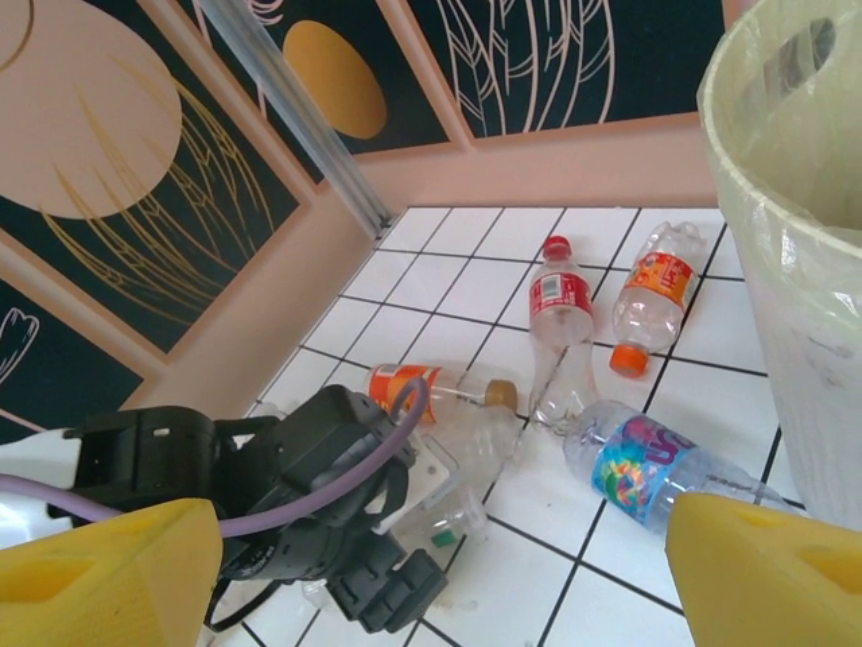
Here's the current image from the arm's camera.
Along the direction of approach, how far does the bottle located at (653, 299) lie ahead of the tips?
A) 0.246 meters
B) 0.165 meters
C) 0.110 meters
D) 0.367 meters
D)
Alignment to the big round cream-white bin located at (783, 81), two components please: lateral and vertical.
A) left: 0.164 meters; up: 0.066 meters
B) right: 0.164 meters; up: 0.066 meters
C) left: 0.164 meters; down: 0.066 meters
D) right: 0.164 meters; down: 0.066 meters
B)
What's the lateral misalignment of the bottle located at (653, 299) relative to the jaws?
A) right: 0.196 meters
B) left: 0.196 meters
A)
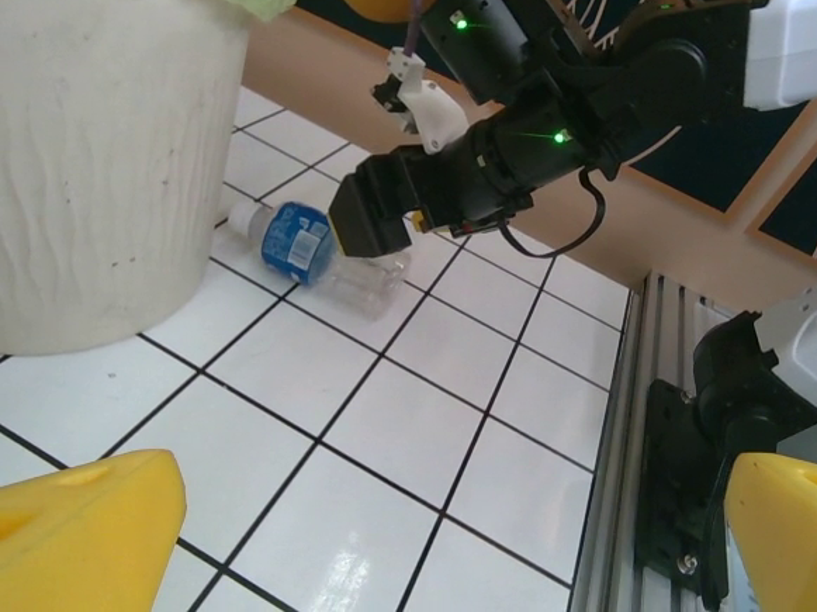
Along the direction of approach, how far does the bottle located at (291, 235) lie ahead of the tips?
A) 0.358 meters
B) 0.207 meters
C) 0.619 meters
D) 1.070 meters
A)
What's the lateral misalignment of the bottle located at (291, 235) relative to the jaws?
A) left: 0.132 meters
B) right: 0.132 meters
A)
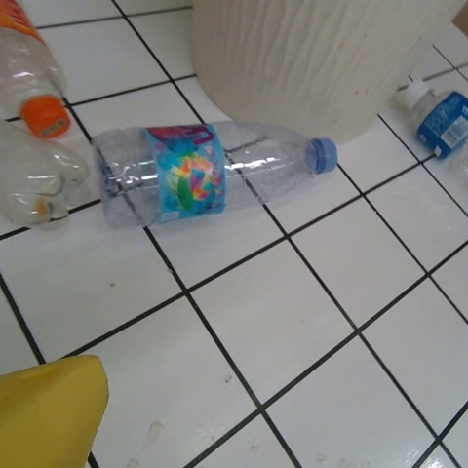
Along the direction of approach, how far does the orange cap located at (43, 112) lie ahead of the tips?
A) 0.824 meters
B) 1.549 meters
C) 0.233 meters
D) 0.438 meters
C)
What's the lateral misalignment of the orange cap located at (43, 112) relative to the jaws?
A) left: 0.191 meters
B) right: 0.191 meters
A)
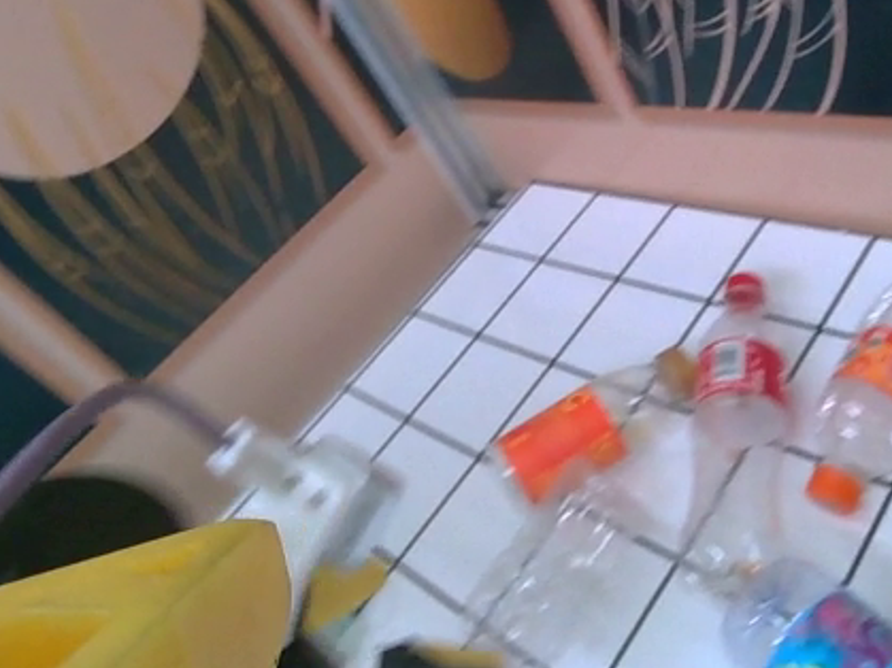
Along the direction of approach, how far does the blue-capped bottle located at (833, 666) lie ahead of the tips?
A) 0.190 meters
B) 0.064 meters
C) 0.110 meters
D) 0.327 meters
A)
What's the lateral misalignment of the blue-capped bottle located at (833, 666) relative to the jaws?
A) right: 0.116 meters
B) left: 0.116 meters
A)
